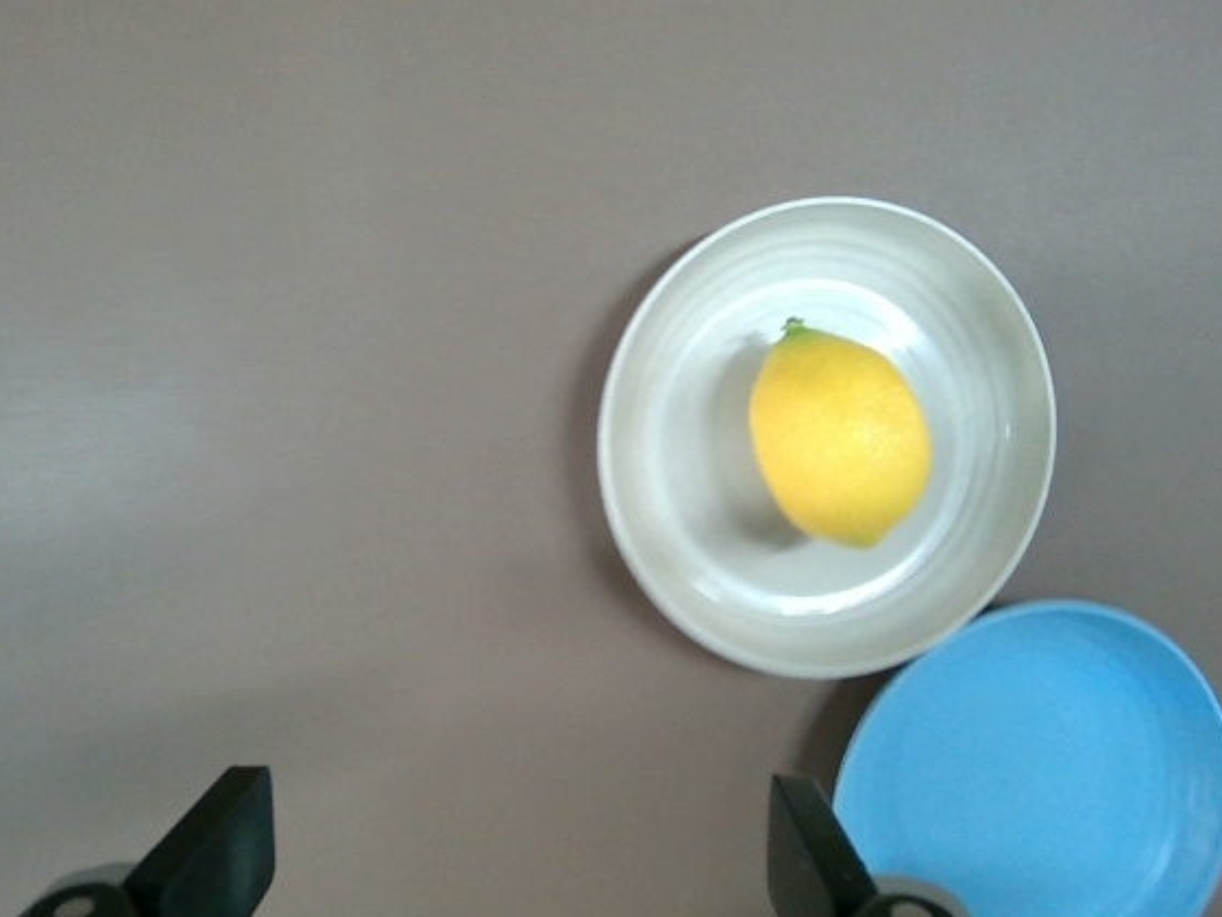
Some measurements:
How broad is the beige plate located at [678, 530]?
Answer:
19.8 cm
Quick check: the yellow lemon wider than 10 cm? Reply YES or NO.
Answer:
NO
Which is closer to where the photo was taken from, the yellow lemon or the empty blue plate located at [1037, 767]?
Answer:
the yellow lemon
